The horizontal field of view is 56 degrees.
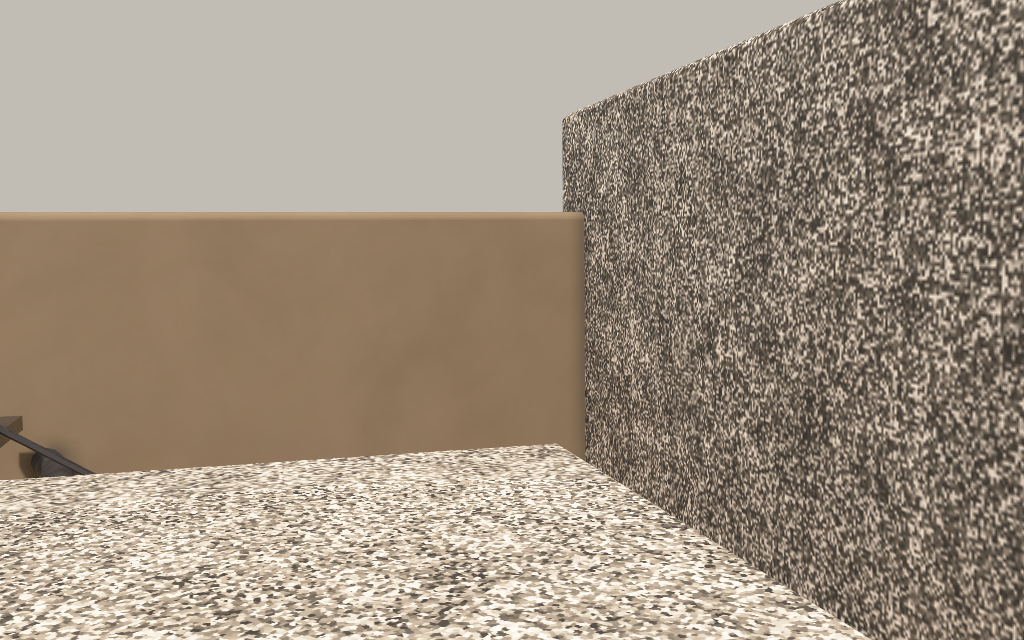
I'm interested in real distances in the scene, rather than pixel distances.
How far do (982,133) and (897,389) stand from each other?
329 mm

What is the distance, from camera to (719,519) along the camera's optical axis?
5.514 ft

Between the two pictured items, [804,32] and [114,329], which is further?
[114,329]

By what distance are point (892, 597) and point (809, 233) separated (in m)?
0.504

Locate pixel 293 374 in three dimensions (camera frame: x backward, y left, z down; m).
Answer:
(-2.149, 0.484, 0.121)

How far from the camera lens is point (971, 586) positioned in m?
1.094

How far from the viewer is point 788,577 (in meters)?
1.469

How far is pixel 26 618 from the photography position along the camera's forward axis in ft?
1.902

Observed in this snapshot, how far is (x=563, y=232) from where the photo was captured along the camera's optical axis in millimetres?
2291

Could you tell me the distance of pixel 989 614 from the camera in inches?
42.08

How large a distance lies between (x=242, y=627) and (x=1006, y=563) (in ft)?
2.764

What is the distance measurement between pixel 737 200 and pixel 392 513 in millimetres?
980

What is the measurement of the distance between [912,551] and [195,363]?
1.492m

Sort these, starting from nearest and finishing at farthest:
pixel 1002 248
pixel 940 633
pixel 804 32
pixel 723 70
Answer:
pixel 1002 248, pixel 940 633, pixel 804 32, pixel 723 70

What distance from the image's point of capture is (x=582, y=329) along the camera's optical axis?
2321 millimetres

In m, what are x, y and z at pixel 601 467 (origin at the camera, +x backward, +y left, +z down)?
(-2.240, -0.207, 0.340)

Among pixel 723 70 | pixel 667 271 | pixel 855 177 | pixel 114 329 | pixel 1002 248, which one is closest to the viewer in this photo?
pixel 1002 248

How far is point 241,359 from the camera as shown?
6.945ft

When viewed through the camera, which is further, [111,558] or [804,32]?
[804,32]

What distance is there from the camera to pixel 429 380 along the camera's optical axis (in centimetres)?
223.1

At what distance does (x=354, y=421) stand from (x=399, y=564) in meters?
1.546

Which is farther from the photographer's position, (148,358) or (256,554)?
(148,358)

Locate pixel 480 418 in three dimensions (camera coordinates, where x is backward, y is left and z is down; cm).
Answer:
(-226.9, 7.4, 23.0)
